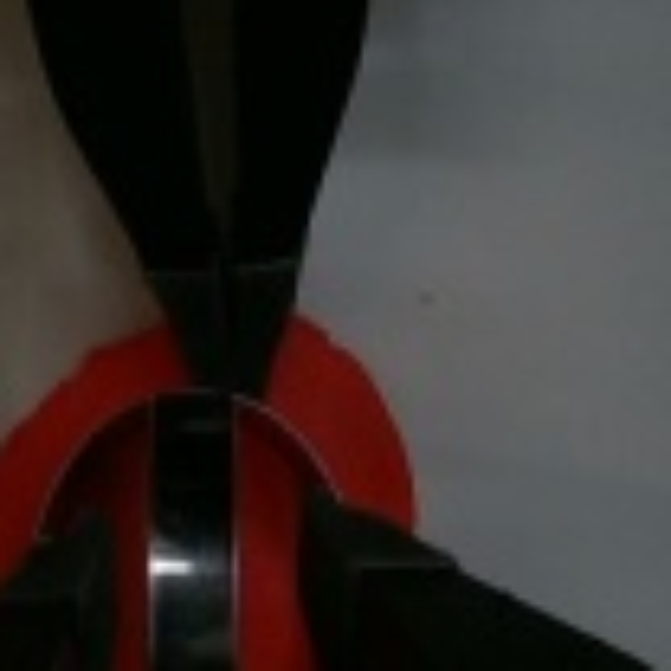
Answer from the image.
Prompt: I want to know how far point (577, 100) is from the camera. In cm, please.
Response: 21.7 centimetres.

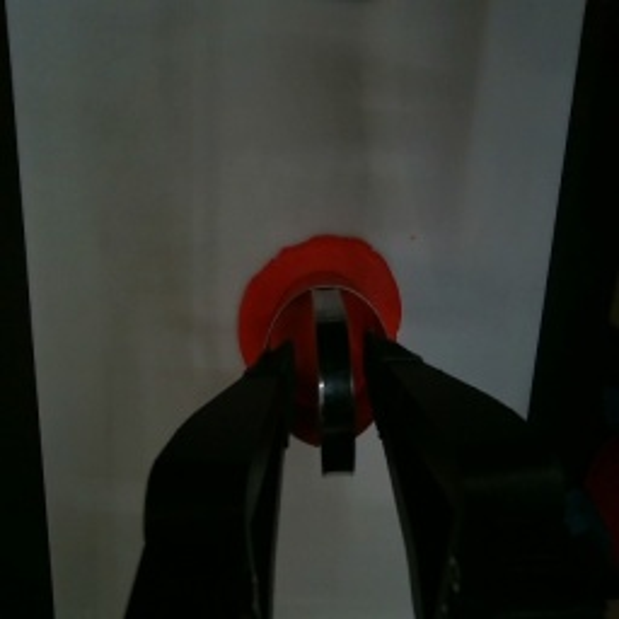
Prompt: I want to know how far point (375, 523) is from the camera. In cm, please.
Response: 22.7 centimetres.

